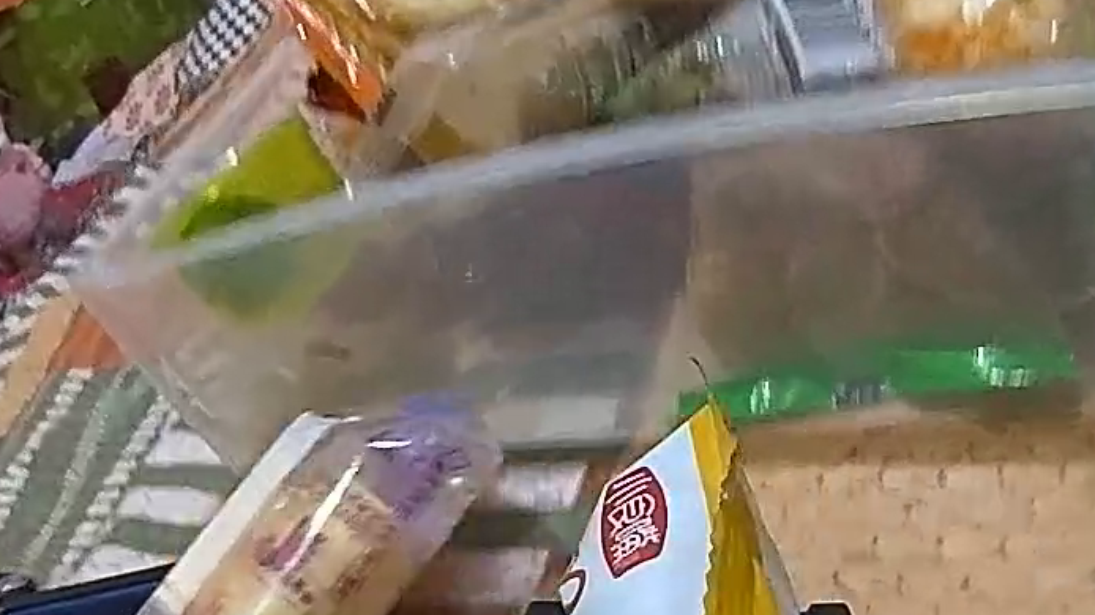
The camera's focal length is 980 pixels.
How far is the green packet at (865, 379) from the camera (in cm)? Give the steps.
Physical span ≈ 7.3 cm
Edges: (679, 403), (1070, 353)
Span in pixels = √((1070 - 679)² + (403 - 353)²) = 394 px
Distance from the camera = focal length · physical span / span in pixels = 980 · 7.3 / 394 = 18.2 cm
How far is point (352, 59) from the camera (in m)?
0.202
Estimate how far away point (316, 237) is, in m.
0.167
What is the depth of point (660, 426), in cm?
19.4
